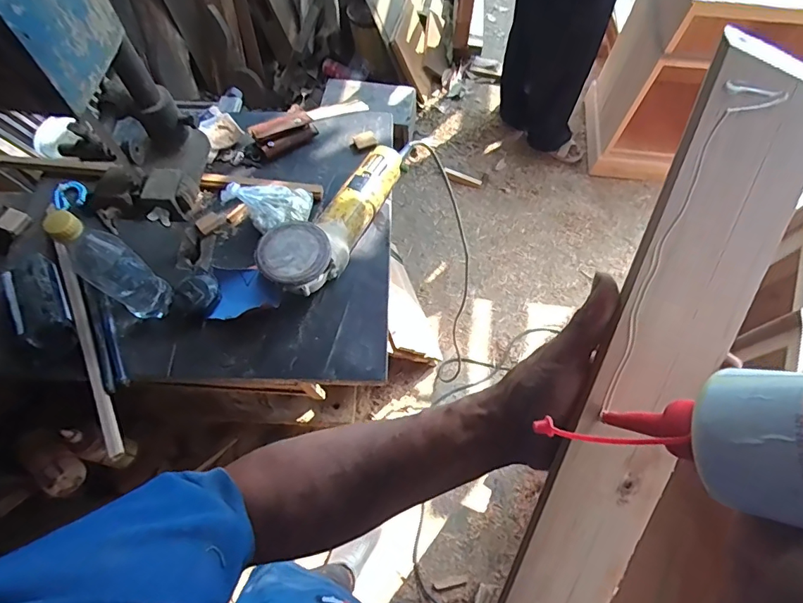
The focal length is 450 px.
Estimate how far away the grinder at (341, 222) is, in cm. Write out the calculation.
Endpoints: (259, 270), (403, 157)
Physical size ≈ 25.9 cm
Size in pixels = √((403 - 259)² + (270 - 157)²) = 183 px
Distance from the camera = focal length · physical size / size in pixels = 450 · 25.9 / 183 = 63.7 cm
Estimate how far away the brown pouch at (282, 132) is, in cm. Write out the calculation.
Endpoints: (257, 146), (312, 118)
Physical size ≈ 10.4 cm
Size in pixels = √((312 - 257)² + (146 - 118)²) = 62 px
Distance from the camera = focal length · physical size / size in pixels = 450 · 10.4 / 62 = 75.5 cm
